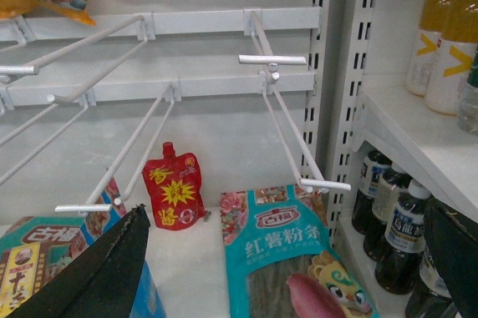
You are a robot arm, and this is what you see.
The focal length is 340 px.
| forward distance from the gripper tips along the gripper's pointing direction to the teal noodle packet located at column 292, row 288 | 21.7 cm |
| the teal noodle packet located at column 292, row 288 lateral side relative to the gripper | right |
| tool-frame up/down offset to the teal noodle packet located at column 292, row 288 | down: 32.8 cm |
